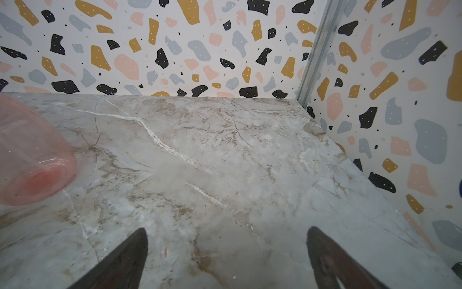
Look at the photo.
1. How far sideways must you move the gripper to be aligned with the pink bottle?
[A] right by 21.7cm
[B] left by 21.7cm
[B]
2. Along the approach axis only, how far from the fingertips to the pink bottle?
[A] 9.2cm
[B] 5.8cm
[A]
